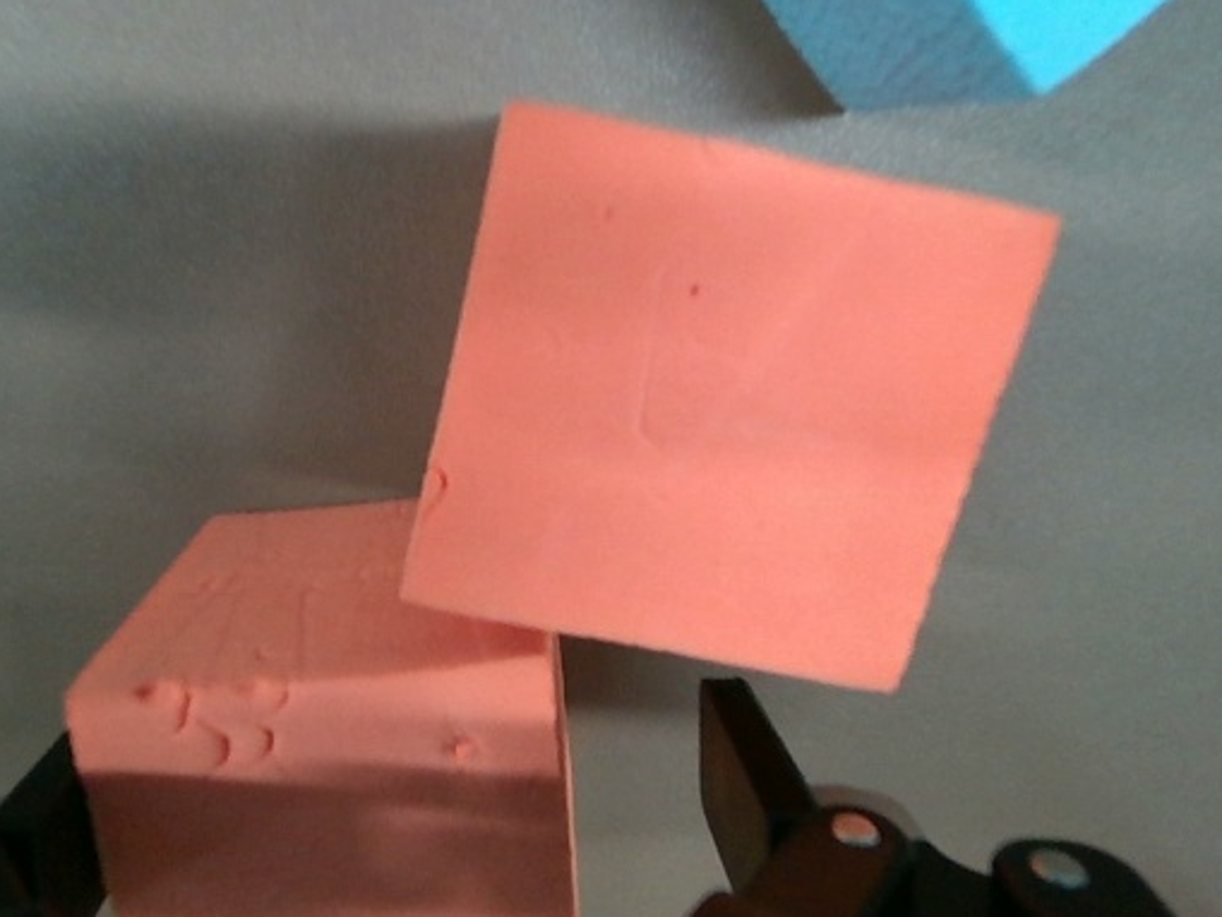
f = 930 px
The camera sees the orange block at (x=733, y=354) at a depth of 10.0 centimeters.
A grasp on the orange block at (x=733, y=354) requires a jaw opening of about 5.8 centimeters.
